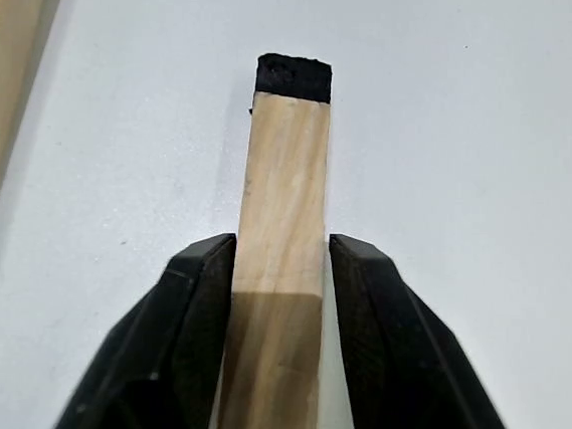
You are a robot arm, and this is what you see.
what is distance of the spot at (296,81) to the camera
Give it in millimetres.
roughly 104 millimetres
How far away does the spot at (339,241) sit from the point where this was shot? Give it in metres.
roughly 0.091 metres
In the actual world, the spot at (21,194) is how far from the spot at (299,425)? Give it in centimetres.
roughly 10.7 centimetres
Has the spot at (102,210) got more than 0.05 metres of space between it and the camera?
yep
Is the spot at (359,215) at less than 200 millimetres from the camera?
yep
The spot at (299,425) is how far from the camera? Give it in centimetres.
roughly 7.6 centimetres
